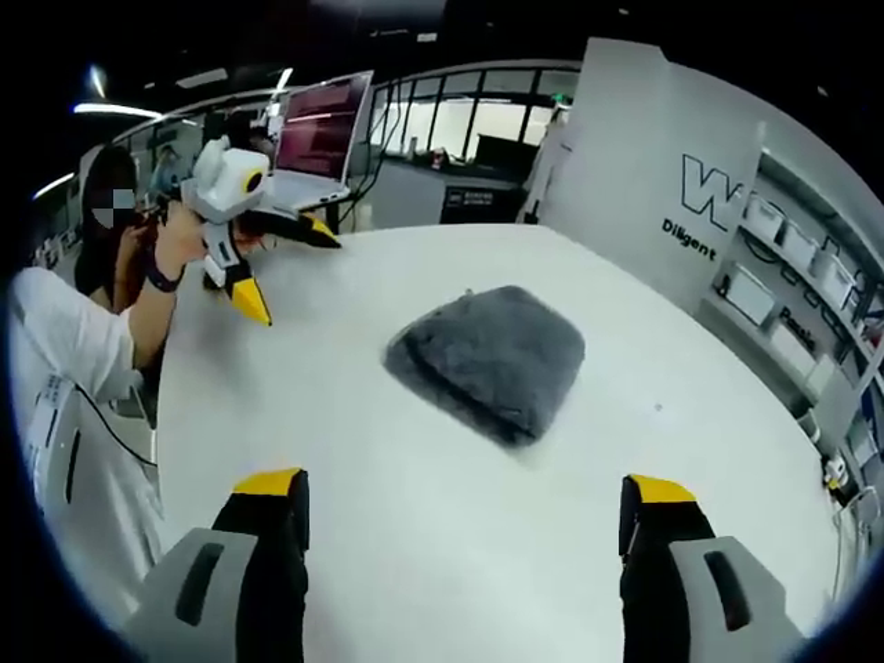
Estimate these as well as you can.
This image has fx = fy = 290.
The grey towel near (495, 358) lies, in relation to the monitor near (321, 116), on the right side of it in the image.
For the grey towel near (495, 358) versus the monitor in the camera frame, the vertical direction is down.
